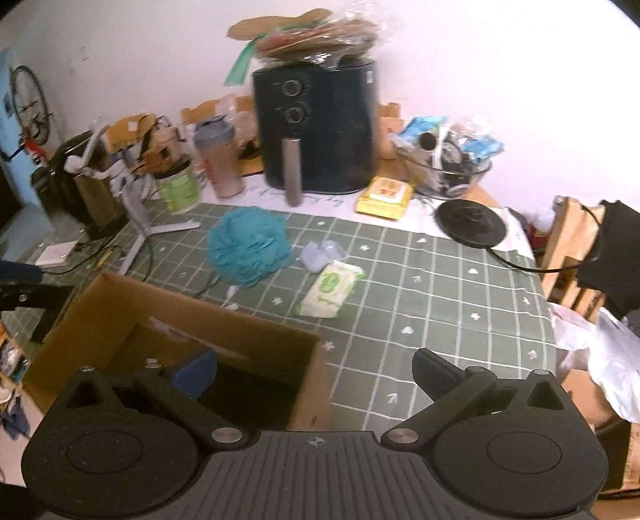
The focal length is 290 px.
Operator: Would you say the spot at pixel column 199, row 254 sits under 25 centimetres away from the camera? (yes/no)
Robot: no
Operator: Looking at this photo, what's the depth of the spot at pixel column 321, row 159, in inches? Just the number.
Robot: 22.3
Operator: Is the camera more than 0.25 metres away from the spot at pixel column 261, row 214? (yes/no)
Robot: yes
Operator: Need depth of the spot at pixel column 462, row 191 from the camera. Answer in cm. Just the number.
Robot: 55.5
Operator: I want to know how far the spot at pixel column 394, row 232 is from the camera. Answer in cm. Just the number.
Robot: 53.6
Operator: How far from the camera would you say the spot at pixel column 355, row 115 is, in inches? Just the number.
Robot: 20.0
